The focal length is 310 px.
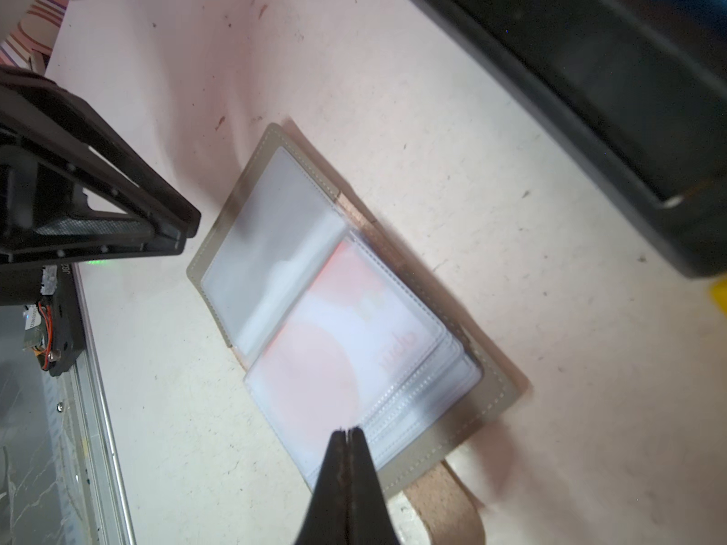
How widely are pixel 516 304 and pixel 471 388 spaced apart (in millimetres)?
31

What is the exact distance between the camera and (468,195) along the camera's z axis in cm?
11.4

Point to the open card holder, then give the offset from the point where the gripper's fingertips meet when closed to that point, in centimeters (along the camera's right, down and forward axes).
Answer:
(269,226), offset (-4.3, -7.2, 6.1)

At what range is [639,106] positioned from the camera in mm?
64

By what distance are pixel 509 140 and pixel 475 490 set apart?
11.6 cm

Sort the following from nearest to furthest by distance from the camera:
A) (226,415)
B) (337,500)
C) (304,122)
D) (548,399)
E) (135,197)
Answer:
(337,500) < (548,399) < (135,197) < (304,122) < (226,415)

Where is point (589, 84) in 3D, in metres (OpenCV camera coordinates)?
(0.050, -0.039, 0.070)

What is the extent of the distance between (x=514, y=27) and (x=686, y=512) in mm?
127

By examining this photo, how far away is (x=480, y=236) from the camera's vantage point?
112 millimetres

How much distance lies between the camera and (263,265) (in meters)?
0.16

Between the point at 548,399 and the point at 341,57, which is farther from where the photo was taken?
the point at 341,57

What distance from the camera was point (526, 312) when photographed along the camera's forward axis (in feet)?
0.34

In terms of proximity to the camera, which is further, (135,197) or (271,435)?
(271,435)

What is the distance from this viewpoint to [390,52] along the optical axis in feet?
0.43

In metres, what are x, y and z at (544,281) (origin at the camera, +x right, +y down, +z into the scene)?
(0.058, 0.003, 0.102)

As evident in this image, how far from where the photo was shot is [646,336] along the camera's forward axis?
0.09 metres

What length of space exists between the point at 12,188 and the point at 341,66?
0.474ft

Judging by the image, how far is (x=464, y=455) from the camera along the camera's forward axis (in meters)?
0.11

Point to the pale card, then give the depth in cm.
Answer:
(330, 364), 13.1 cm
